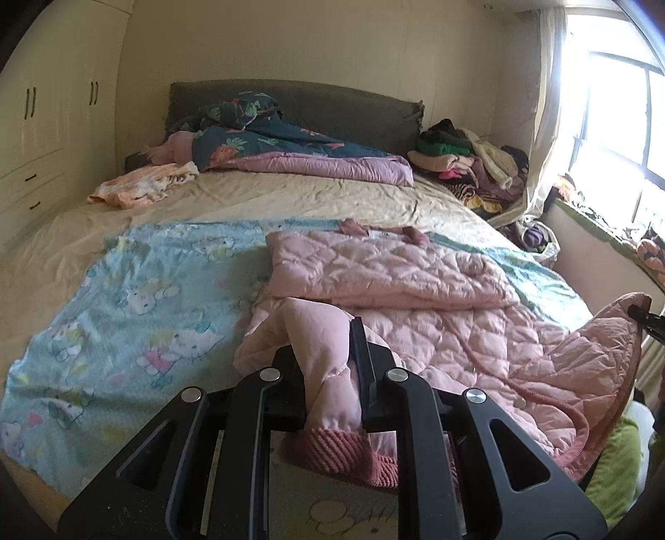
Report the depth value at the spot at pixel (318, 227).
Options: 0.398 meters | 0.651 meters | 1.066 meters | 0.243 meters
0.651 meters

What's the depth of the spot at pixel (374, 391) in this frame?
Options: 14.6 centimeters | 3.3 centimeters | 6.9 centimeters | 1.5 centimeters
6.9 centimeters

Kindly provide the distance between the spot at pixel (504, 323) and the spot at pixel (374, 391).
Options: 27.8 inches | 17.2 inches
17.2 inches

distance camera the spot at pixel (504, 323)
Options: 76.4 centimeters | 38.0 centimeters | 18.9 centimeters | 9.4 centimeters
38.0 centimeters

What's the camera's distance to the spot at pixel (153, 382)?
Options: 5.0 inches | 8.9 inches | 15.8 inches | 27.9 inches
8.9 inches

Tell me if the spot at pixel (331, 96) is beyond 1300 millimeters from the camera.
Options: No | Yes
Yes

